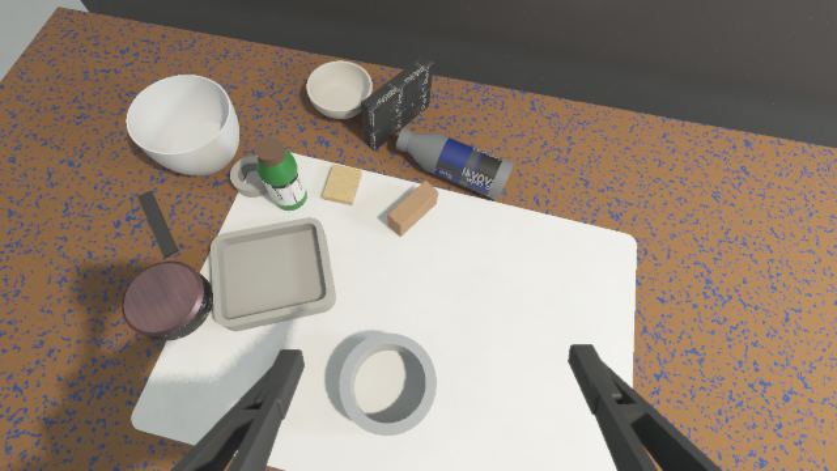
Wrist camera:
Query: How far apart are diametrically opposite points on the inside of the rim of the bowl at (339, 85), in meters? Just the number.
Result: 0.084
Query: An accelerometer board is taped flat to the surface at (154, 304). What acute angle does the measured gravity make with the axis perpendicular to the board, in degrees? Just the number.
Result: 0
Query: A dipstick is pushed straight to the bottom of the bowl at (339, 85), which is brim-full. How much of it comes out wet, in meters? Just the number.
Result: 0.031
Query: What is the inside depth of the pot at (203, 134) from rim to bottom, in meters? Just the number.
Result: 0.072
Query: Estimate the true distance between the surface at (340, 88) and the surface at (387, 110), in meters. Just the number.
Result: 0.126
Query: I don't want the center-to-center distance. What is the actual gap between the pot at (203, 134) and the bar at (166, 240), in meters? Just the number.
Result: 0.038
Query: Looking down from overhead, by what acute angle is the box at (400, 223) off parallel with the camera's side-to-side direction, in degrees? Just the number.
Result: 47
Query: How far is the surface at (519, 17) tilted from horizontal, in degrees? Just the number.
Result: 90
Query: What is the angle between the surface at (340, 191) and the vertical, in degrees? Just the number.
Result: 88
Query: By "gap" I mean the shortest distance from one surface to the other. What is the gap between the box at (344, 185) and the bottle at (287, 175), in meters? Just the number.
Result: 0.021
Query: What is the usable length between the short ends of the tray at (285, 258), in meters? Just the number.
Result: 0.115
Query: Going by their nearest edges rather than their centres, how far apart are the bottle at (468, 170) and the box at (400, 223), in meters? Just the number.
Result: 0.024
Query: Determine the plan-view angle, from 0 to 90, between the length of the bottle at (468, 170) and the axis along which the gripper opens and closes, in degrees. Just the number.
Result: 25
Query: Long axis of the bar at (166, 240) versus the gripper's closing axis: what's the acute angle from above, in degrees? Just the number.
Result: 58
